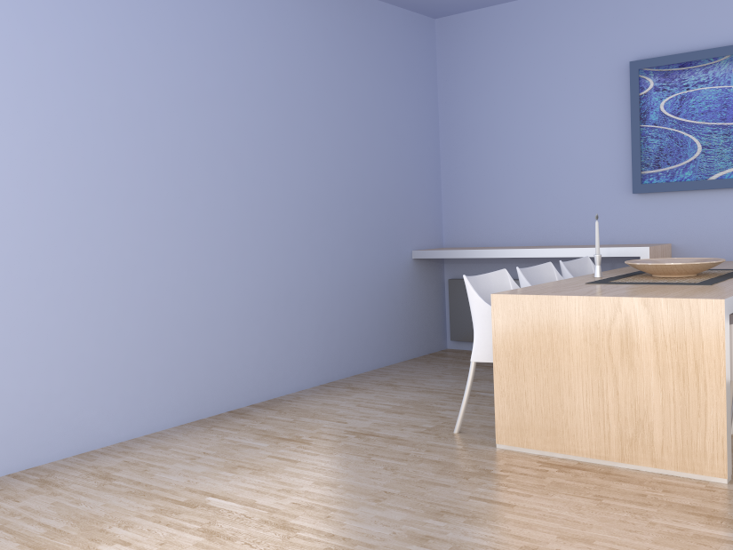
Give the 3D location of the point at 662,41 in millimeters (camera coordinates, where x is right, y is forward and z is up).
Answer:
(1998, 5317, 1578)

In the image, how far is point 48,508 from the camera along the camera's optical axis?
10.2ft

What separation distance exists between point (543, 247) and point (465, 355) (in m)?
1.10

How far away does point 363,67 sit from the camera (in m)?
5.64

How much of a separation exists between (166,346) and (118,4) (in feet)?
5.88

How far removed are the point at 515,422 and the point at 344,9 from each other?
324cm

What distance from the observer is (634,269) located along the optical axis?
15.6ft

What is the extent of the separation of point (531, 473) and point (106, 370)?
2142mm

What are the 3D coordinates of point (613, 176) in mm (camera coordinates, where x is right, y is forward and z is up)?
(1753, 5592, 700)

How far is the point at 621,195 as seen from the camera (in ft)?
18.3

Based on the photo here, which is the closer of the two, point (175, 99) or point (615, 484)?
point (615, 484)

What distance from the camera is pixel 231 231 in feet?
15.2

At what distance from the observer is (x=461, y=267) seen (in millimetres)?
6410

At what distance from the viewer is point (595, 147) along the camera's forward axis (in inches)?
223

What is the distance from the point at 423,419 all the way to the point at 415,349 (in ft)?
6.39

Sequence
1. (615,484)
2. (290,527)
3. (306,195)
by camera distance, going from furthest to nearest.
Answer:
(306,195) > (615,484) > (290,527)

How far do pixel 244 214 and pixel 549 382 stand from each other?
215cm

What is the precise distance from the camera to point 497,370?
3629mm

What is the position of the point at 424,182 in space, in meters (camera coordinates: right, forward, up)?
(0.46, 6.26, 0.74)

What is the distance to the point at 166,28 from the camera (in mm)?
4253

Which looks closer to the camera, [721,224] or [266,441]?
[266,441]

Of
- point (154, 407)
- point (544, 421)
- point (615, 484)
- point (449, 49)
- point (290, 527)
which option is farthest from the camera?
point (449, 49)

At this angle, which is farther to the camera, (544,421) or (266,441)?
(266,441)
